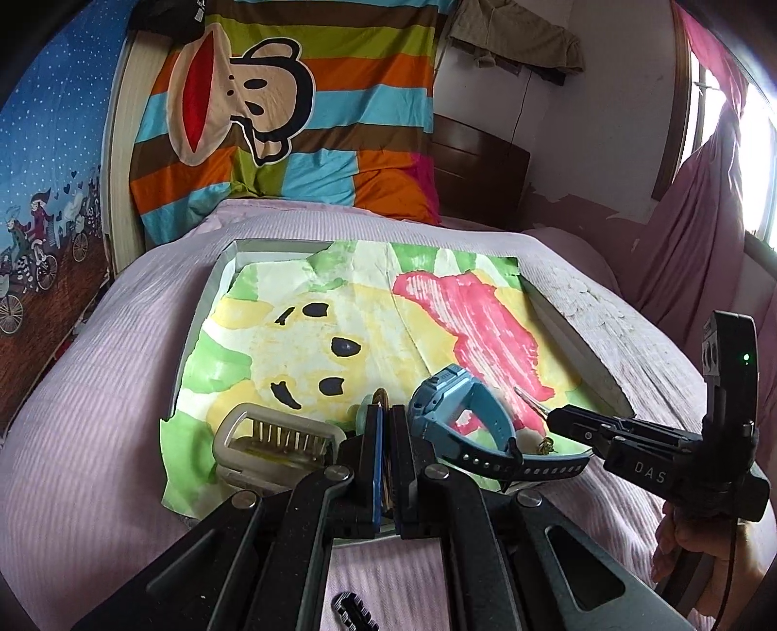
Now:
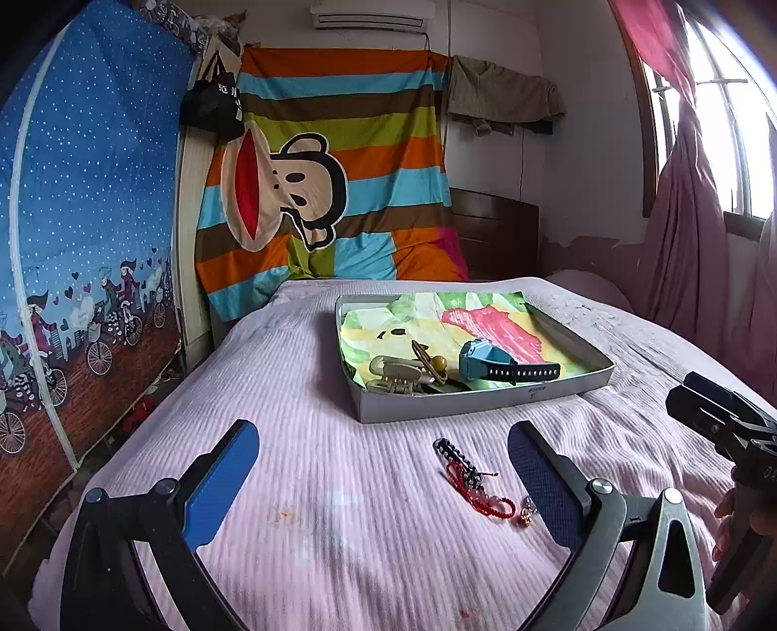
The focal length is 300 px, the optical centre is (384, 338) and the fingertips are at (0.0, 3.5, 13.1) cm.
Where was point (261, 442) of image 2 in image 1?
out of view
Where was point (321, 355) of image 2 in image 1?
[161, 373]
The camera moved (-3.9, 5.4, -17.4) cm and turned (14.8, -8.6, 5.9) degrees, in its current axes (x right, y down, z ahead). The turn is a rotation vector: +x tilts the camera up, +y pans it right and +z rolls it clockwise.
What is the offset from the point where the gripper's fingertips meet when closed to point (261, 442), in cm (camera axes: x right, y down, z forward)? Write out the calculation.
In image 1: out of view, so can't triangulate
Estimated depth ≈ 18.6 cm
Right of the camera ≈ -8.4 cm
Down from the camera ≈ 7.2 cm
From the fingertips = (right, down, depth) − fingertips = (-8.4, 7.2, 18.6) − (0.0, 3.5, 13.1) = (-8.4, 3.7, 5.5) cm
If I closed now, would that point be between the fingertips? no
